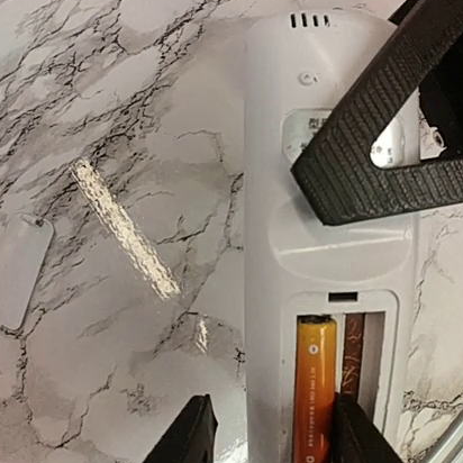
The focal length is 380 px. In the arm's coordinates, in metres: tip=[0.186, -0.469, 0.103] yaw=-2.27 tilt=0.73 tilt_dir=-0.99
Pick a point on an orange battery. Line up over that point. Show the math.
Orange battery: at (314, 351)
Spot straight below the gripper: (271, 412)
Offset right in the image ~ 0.007 m
Offset up in the image ~ 0.019 m
Image right, in the arm's axes = (cos(yaw), sin(yaw)) = (cos(-2.27), sin(-2.27)) = (-0.644, -0.765)
Image up, in the arm's axes = (-sin(yaw), cos(yaw)) = (0.765, -0.644)
Move = offset right * image right + offset up * image up = 0.007 * (-0.644, -0.765) + 0.019 * (0.765, -0.644) = (0.010, -0.018) m
Goal = tip + move = (0.186, -0.469) + (0.010, -0.018) = (0.196, -0.487) m
Distance to move = sqrt(0.010**2 + (-0.018)**2) = 0.021 m
Lined up already (within 0.02 m)? 0.021 >= 0.02, so no
